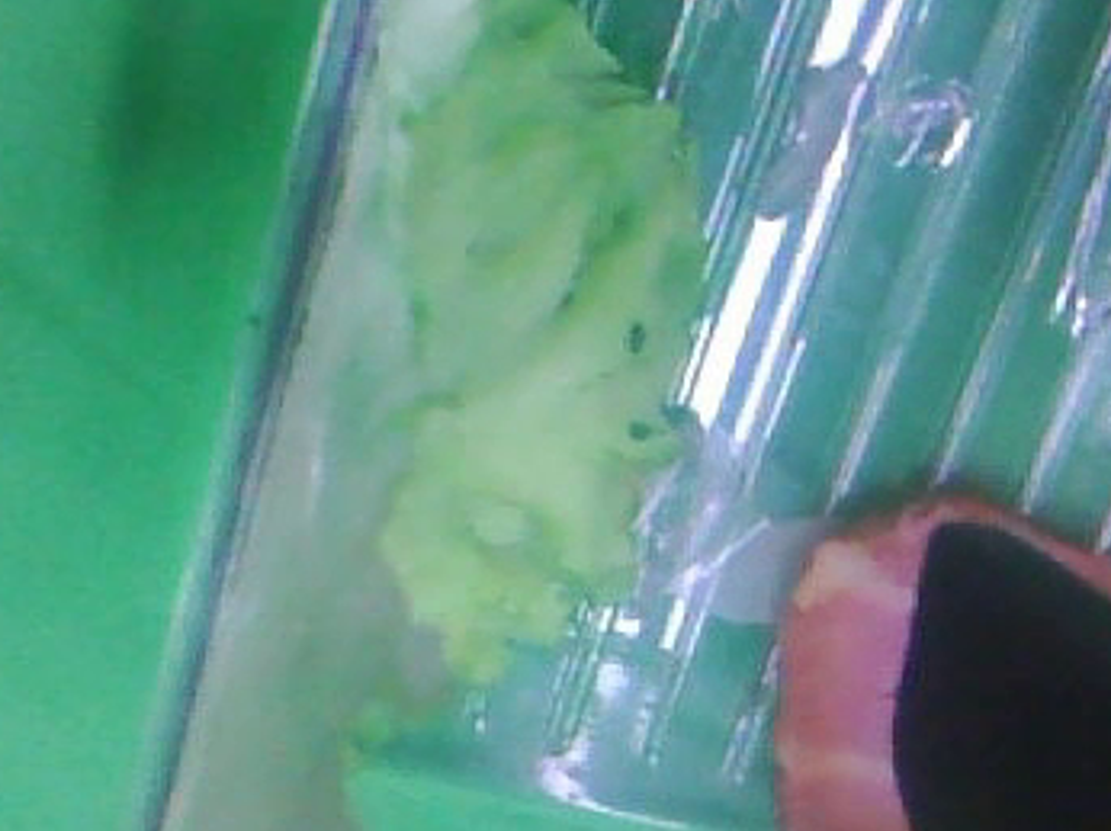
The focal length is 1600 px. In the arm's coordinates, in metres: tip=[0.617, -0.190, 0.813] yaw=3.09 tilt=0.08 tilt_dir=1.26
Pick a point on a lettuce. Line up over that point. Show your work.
Lettuce: at (524, 344)
Spot straight below the gripper: (364, 244)
Error right in the image ~ 0.017 m
Error up in the image ~ -0.006 m
Image right, in the arm's axes = (cos(yaw), sin(yaw)) = (cos(3.09), sin(3.09)) = (-0.999, 0.052)
Image up, in the arm's axes = (-sin(yaw), cos(yaw)) = (-0.052, -0.999)
Move = error right * image right + error up * image up = 0.017 * (-0.999, 0.052) + (-0.006) * (-0.052, -0.999) = (-0.017, 0.007) m
Target = tip + move = (0.617, -0.190) + (-0.017, 0.007) = (0.600, -0.183) m
Length of the move = sqrt((-0.017)**2 + 0.007**2) = 0.018 m
Already lined up (within 0.02 m)? 0.018 < 0.02, so yes
